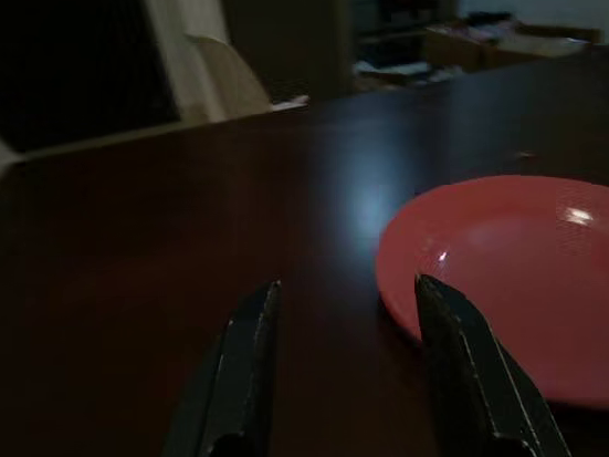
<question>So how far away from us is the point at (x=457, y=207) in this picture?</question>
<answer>334mm.</answer>
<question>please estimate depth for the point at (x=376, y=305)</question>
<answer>271mm.</answer>
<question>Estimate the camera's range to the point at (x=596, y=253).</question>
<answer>282mm.</answer>
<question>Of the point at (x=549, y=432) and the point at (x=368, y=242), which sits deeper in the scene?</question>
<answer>The point at (x=368, y=242).</answer>
